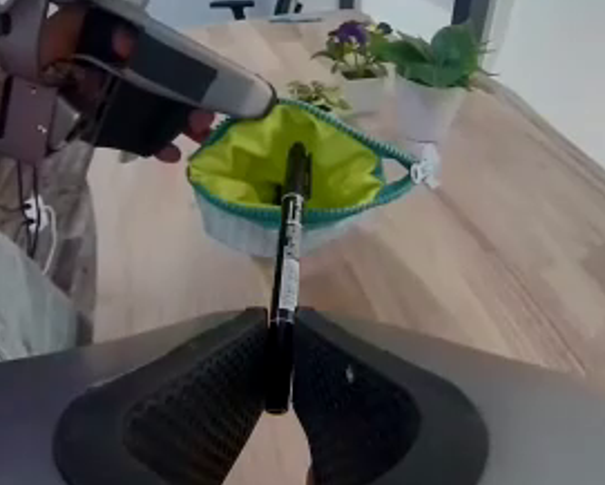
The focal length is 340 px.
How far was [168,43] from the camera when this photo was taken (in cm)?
12.9

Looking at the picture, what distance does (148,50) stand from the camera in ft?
0.420

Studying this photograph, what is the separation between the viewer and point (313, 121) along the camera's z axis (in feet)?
0.594

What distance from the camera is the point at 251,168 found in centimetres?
19.3

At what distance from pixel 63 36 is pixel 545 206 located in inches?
19.88

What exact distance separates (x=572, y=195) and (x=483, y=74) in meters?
0.394

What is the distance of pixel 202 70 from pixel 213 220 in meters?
0.094

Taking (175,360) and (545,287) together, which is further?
(545,287)

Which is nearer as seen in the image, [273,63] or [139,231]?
[139,231]

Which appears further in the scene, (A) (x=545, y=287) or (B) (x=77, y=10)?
(A) (x=545, y=287)

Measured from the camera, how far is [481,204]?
0.389m

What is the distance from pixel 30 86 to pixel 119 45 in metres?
0.056

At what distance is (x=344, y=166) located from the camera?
7.68 inches

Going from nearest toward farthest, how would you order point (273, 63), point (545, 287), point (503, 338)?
point (503, 338)
point (545, 287)
point (273, 63)

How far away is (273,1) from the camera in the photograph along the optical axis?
1.814 meters

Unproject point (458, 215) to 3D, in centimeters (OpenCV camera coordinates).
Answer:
(18.2, -2.5, 38.0)

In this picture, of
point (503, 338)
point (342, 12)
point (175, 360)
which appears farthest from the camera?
point (342, 12)

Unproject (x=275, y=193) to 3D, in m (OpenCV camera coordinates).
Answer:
(-0.016, -0.029, 0.202)

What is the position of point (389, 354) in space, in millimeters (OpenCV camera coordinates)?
(22, 29, 87)

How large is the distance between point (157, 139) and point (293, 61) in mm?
591

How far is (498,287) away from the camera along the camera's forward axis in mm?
318

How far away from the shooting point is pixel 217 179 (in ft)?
0.605

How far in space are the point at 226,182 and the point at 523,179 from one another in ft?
1.362
